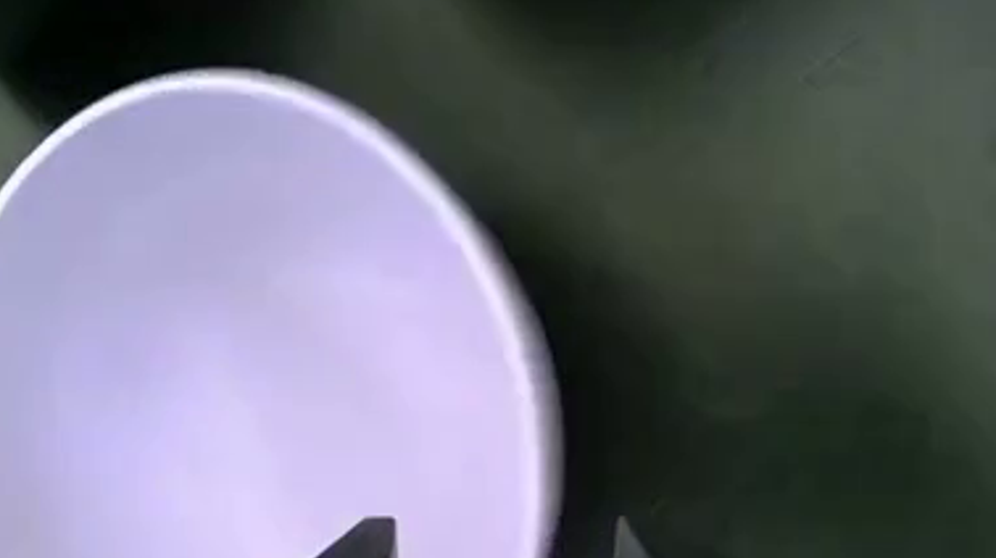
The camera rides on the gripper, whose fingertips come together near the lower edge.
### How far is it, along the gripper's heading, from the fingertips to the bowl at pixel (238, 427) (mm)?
Around 122 millimeters to go.

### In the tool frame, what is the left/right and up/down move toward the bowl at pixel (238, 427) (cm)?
Shift 6.2 centimeters to the left and 3.3 centimeters down.

